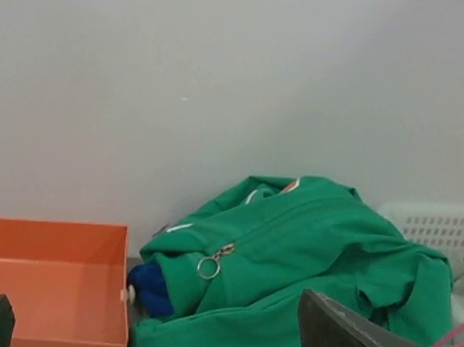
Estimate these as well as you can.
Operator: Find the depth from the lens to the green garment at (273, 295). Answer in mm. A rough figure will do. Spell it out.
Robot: Four hundred forty-one millimetres.
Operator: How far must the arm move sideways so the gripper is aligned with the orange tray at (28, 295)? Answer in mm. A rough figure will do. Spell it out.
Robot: Left one hundred forty-one millimetres.
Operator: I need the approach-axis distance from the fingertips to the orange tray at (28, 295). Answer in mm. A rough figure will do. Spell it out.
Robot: Two hundred thirty millimetres.
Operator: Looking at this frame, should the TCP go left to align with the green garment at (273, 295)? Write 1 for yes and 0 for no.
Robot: 0
